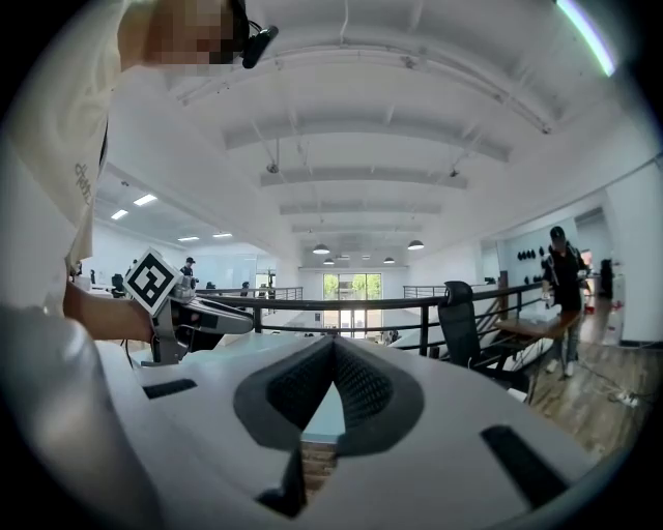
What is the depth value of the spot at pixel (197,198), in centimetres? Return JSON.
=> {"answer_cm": 196.4}
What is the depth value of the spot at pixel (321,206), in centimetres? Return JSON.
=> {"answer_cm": 494.5}
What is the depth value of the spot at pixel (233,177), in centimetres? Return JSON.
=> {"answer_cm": 277.2}
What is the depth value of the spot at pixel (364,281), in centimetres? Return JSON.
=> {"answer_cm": 624.5}
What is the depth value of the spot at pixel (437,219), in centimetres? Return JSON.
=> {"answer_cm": 494.9}
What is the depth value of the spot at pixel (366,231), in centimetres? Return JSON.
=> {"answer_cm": 589.6}
